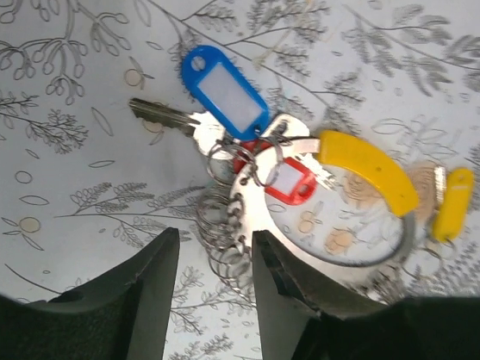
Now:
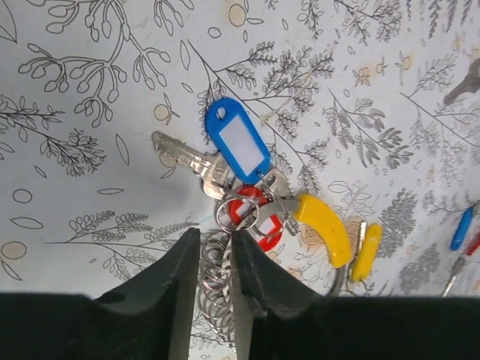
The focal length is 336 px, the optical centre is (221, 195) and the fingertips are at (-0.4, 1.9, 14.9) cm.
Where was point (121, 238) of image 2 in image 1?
[124, 207]
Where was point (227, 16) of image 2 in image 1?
out of view
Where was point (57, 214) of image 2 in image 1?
[58, 191]
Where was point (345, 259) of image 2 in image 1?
[410, 206]
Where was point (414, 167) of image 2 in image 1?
out of view
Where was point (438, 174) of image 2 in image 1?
out of view
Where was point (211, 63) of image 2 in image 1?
[175, 12]
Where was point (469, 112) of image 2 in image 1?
out of view
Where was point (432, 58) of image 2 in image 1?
out of view
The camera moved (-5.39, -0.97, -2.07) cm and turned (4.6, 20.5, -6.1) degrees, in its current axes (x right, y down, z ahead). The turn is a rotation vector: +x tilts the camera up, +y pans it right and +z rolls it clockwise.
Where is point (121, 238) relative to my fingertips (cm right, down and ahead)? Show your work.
Match in image 1: (124, 207)
Lens distortion: small
Corrected for the turn = (124, 207) rotated by (-4.6, -20.5, 6.1) degrees = (-32, 220)
Shift in x = -32 − 121 = -153 px
Pixels from centre = -32 − 221 = -253 px
Depth = (focal length × move right − pixels from centre × move ahead) ÷ shift = (336 × (-5.39) − (-253) × (-2.07)) ÷ (-153) = (-1811.04 − 523.71) ÷ (-153) = -2334.75 ÷ (-153) = 15.3 cm
Right of the camera = (x − centre x) × depth ÷ focal length = (121 − 221) × 15.3 ÷ 336 = -4.6 cm
Down from the camera = (y − centre y) × depth ÷ focal length = (238 − 195) × 15.3 ÷ 336 = 2.0 cm
From the fingertips = (right, down, depth) − fingertips = (-4.6, 2.0, 15.3) − (-0.4, 1.9, 14.9) = (-4.2, 0.1, 0.4) cm
Is that point where the fingertips would close? maybe
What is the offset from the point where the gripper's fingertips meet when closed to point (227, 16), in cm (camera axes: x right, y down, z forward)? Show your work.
Match in image 1: out of view, so can't triangulate
Depth by eye ≈ 14.4 cm
Right of the camera = (x − centre x) × depth ÷ focal length = (227 − 221) × 14.4 ÷ 336 = 0.3 cm
Down from the camera = (y − centre y) × depth ÷ focal length = (16 − 195) × 14.4 ÷ 336 = -7.7 cm
From the fingertips = (right, down, depth) − fingertips = (0.3, -7.7, 14.4) − (-0.4, 1.9, 14.9) = (0.7, -9.6, -0.5) cm
Is that point where the fingertips would close? no
